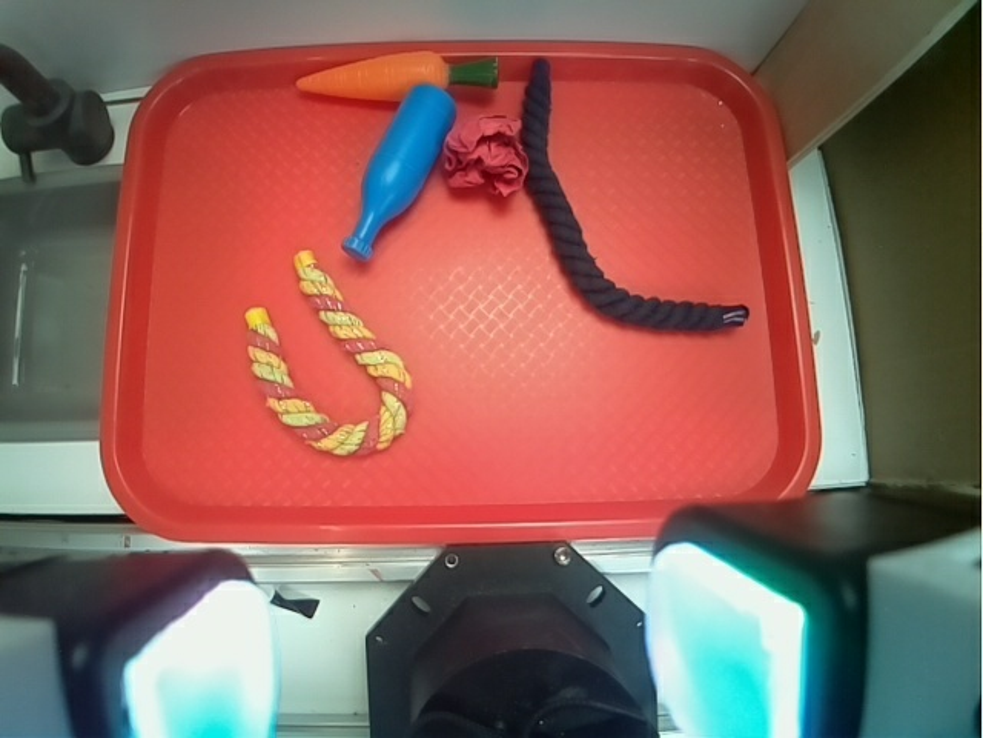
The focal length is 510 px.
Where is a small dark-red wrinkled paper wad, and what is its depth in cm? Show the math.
Pixel: (486, 157)
Edge pixels: (443, 164), (522, 153)
Apparent size = sqrt((522 - 443)**2 + (164 - 153)**2) = 80 px
Actual size ~ 4.6 cm
Distance from the camera = focal length * actual size / apparent size = 510 * 4.6 / 80 = 29.3 cm
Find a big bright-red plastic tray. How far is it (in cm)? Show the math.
Pixel: (461, 446)
Edge pixels: (110, 297), (801, 288)
Apparent size = sqrt((801 - 110)**2 + (297 - 288)**2) = 691 px
Actual size ~ 39.8 cm
Distance from the camera = focal length * actual size / apparent size = 510 * 39.8 / 691 = 29.4 cm
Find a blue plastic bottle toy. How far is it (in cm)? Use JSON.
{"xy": [400, 169], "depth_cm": 27.7}
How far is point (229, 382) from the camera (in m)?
0.285
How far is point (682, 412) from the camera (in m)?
0.290
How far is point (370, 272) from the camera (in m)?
0.295
